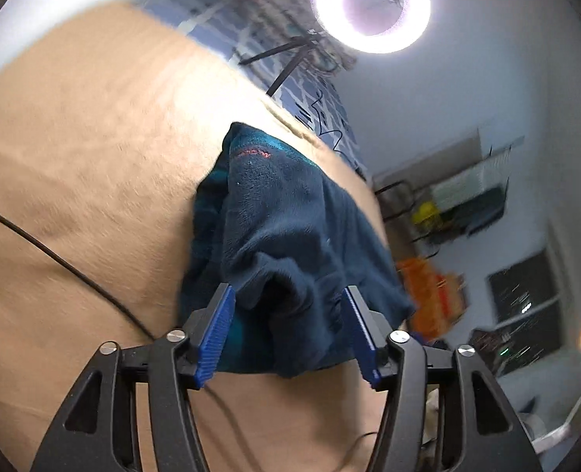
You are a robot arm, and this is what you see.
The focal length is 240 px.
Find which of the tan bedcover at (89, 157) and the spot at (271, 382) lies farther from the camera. spot at (271, 382)
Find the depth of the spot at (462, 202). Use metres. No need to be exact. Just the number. 2.04
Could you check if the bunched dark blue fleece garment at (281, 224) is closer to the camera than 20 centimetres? Yes
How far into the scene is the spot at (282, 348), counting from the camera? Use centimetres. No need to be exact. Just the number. 17
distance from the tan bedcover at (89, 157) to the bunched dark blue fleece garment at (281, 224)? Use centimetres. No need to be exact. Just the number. 18
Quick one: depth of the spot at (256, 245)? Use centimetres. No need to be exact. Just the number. 15
